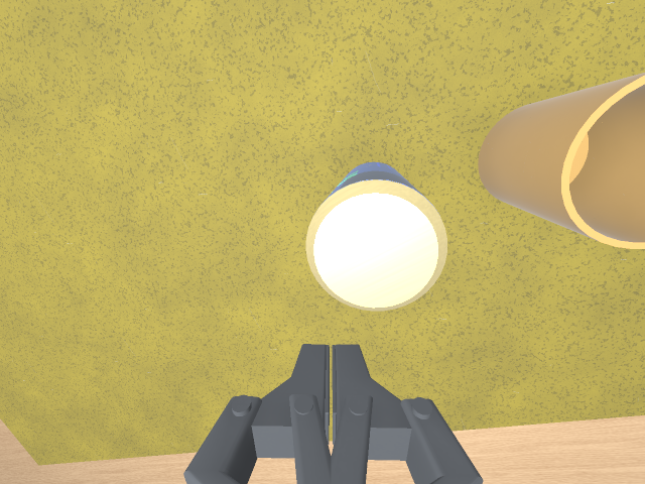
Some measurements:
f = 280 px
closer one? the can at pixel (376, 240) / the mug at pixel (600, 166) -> The can.
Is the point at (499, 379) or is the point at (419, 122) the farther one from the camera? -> The point at (499, 379).
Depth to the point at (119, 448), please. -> 0.401 meters.
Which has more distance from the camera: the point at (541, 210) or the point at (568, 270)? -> The point at (568, 270).
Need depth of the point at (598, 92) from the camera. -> 0.116 meters.
